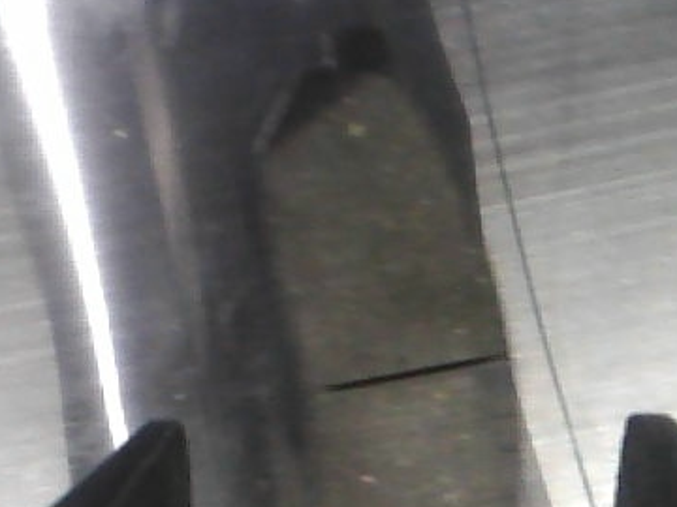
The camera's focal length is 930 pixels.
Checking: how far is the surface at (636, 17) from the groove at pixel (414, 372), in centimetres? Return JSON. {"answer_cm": 7.5}
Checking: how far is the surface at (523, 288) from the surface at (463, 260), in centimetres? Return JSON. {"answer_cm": 1.3}
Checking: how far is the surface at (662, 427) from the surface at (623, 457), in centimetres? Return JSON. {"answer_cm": 0.7}
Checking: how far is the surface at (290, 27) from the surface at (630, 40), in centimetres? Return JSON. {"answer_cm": 6.1}
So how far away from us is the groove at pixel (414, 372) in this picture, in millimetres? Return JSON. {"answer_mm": 164}
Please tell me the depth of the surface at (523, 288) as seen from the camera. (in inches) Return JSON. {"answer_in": 6.6}
